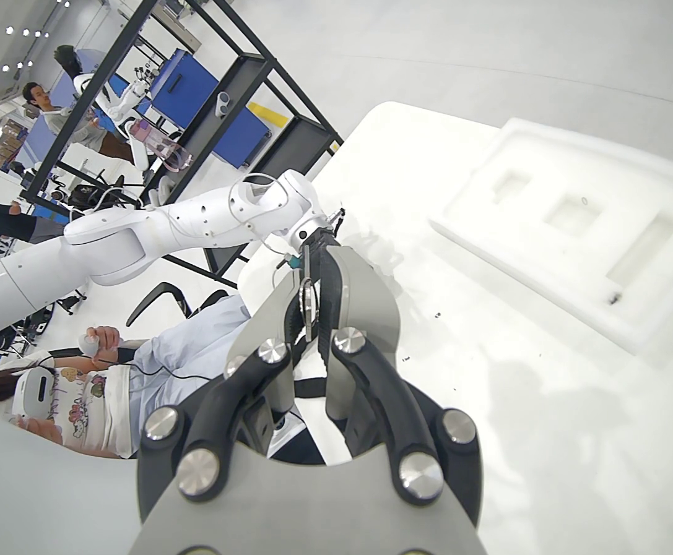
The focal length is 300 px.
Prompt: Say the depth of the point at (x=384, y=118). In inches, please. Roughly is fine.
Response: 27 inches

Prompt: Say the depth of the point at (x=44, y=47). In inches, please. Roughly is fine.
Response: 158 inches

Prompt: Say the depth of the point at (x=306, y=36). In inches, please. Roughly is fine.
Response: 106 inches

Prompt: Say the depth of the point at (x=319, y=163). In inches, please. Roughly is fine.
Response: 68 inches

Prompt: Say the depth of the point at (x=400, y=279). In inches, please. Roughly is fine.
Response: 20 inches

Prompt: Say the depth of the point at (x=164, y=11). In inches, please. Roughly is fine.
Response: 157 inches

